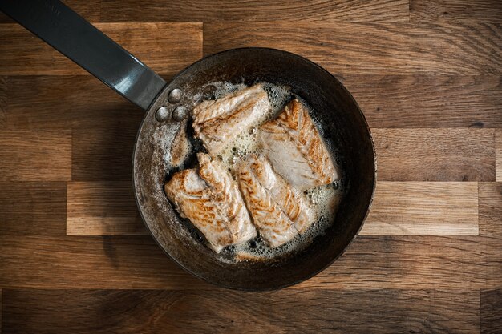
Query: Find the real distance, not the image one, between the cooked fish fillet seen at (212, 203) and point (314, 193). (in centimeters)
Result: 11.4 centimeters
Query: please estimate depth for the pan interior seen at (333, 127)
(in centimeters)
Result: 75.2 centimeters from the camera.
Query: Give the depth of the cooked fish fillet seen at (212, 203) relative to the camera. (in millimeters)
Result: Its depth is about 721 millimeters.
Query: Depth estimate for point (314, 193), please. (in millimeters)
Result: I'd estimate 748 millimeters.
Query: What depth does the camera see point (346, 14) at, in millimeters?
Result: Estimated at 761 millimeters.
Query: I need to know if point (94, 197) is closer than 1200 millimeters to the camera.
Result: Yes
